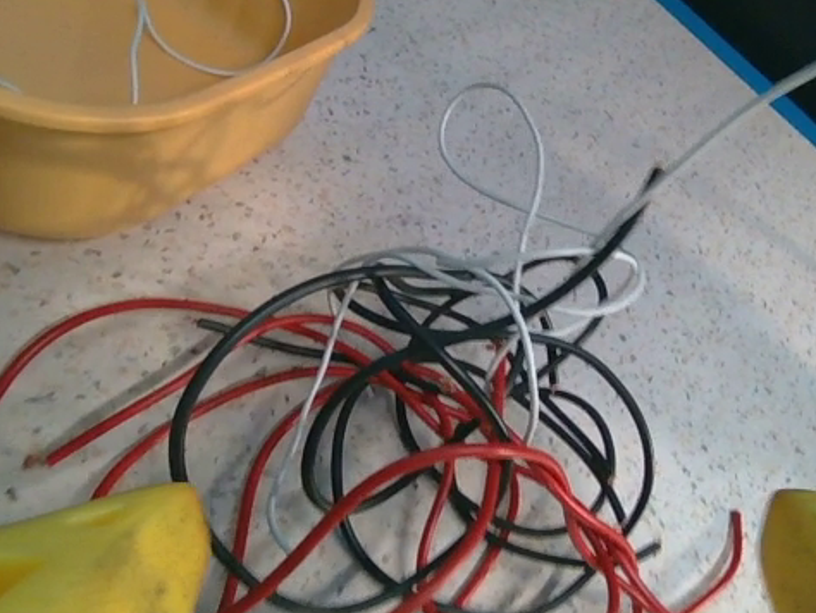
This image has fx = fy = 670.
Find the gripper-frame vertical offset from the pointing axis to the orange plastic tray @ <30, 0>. Up: 5.3 centimetres
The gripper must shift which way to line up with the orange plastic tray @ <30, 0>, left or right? Left
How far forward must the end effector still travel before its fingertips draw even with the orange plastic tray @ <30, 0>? 19.9 centimetres
